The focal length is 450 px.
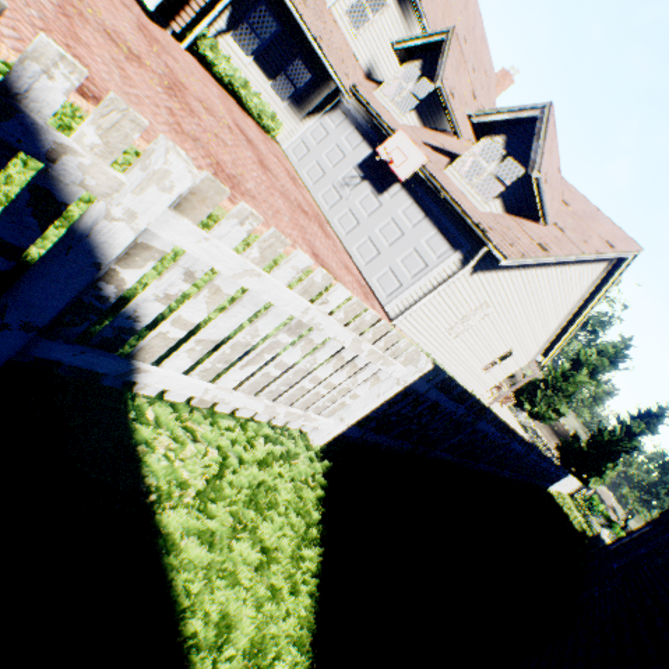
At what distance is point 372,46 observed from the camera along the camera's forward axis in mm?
16955

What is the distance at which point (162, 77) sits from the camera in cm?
928

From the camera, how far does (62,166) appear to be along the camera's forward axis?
58.6 inches

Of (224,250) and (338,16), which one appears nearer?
(224,250)

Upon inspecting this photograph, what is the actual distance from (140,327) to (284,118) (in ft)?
57.6

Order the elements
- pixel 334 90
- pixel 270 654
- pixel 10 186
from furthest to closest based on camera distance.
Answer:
pixel 334 90, pixel 10 186, pixel 270 654

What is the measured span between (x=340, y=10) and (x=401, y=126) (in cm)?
435

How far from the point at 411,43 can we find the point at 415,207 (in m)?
6.38

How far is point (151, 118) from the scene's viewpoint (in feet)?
23.1

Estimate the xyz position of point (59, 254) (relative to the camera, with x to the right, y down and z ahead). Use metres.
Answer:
(-0.99, -0.29, 1.70)

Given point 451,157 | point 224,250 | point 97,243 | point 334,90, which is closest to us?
point 97,243

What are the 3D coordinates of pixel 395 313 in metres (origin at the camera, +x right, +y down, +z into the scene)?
(1.82, -0.60, 13.04)

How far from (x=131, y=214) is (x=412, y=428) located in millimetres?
4152

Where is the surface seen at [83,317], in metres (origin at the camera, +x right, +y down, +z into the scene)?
(-1.09, -0.07, 2.02)

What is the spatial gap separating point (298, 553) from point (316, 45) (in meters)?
15.9

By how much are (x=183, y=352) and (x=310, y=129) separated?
1712 centimetres

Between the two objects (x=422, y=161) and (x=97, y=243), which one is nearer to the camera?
(x=97, y=243)

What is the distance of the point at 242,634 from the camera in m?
2.15

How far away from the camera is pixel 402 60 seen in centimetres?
1656

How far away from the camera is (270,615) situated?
2.35m

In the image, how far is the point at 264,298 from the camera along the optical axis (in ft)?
7.66

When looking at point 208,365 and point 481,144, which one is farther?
point 481,144

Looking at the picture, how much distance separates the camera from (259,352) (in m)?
2.75
